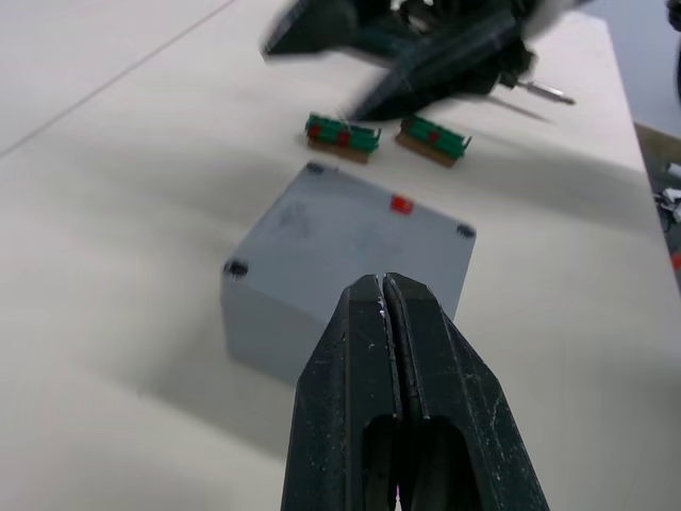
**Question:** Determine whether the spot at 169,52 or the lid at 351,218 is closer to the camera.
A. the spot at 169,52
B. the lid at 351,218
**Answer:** B

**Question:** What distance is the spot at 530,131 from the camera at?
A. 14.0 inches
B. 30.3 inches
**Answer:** A

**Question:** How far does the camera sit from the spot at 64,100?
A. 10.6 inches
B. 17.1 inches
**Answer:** A

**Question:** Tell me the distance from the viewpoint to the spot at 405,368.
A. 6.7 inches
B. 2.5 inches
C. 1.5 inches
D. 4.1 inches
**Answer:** B

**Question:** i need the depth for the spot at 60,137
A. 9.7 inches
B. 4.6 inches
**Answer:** A

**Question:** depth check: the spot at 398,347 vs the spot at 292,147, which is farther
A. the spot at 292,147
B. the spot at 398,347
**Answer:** A

